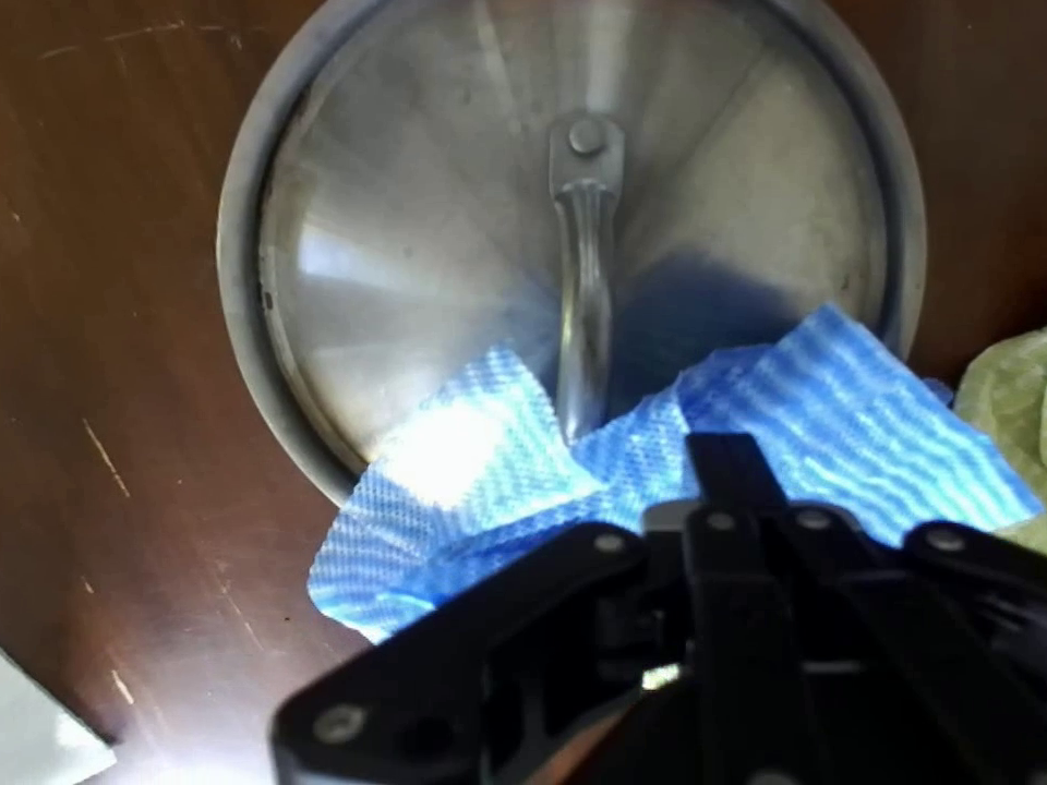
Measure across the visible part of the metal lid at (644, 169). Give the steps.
Actual span: about 17.7 cm
Endpoints: (220, 280), (892, 105)
Apparent span = sqrt((892 - 220)^2 + (280 - 105)^2) = 694 px
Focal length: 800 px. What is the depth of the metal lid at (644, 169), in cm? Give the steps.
Depth = focal length * actual span / apparent span = 800 * 17.7 / 694 = 20.4 cm
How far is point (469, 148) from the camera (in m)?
0.206
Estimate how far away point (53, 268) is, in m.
0.292
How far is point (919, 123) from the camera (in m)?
0.291
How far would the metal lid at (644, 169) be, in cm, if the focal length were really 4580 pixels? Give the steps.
Depth = focal length * actual span / apparent span = 4580 * 17.7 / 694 = 116.8 cm
